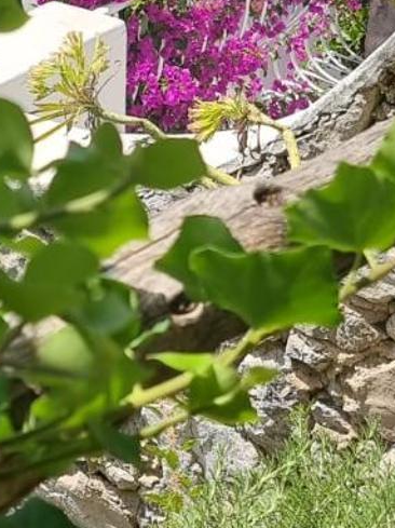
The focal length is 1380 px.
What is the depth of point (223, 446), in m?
3.131
